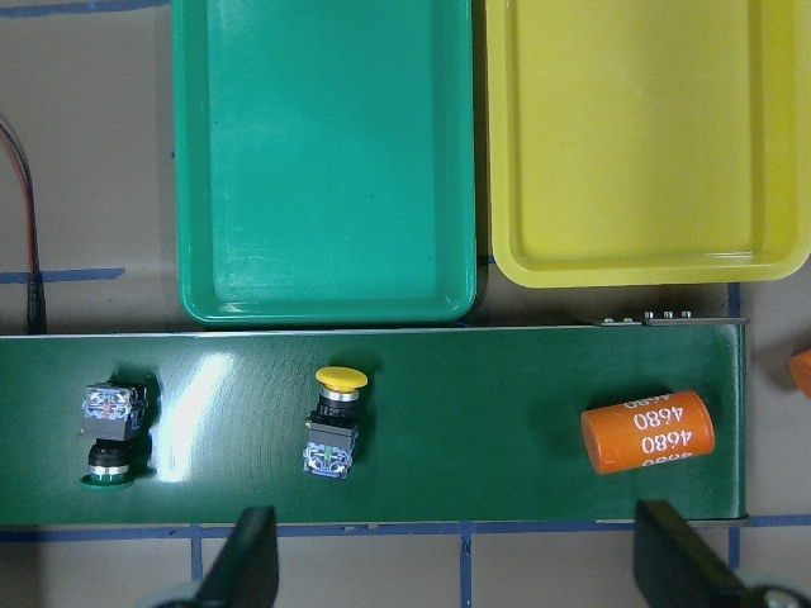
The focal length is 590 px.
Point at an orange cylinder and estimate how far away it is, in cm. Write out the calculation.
Position in the image: (660, 430)
Edge pixels: (586, 444), (710, 419)
Apparent size = √((710 − 586)² + (444 − 419)²) = 126 px
True size ≈ 9.2 cm
Depth = focal length × true size ÷ apparent size = 590 × 9.2 ÷ 126 = 43.1 cm
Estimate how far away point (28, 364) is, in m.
0.459
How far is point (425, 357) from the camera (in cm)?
45.3
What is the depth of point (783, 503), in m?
0.518
